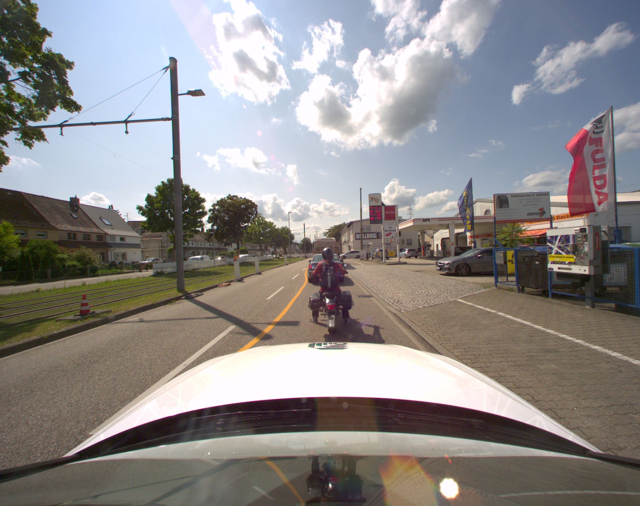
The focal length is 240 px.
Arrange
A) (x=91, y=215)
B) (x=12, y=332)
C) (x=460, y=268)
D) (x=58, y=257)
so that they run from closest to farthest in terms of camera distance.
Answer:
1. (x=12, y=332)
2. (x=460, y=268)
3. (x=58, y=257)
4. (x=91, y=215)

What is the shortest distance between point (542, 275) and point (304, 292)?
286 inches

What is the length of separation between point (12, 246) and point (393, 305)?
114 ft

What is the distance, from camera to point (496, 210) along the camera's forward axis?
826 cm

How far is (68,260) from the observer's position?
2351 cm

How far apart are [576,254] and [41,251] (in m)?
35.5

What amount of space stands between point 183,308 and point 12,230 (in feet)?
95.5

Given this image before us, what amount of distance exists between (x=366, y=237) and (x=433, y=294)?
139 ft

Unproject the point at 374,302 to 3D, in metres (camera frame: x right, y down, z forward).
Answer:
(1.50, 1.51, 7.19)

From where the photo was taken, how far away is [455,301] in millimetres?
6581

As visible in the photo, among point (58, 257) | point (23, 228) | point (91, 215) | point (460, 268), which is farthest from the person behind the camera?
point (91, 215)

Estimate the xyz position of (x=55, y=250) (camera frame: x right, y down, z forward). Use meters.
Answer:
(-25.64, -0.08, 22.79)

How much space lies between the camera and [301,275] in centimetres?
1633

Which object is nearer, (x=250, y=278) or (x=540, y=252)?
(x=540, y=252)

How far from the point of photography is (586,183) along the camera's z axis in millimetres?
8561

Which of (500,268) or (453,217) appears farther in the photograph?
(453,217)

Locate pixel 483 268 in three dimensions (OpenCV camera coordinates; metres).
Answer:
(7.85, 0.83, 11.84)

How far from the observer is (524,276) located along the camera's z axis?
711cm

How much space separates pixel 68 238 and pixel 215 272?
24913 mm

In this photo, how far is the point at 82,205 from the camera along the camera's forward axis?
37502 millimetres

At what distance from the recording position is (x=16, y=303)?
378 inches

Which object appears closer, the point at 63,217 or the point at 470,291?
the point at 470,291

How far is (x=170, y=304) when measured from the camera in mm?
8297
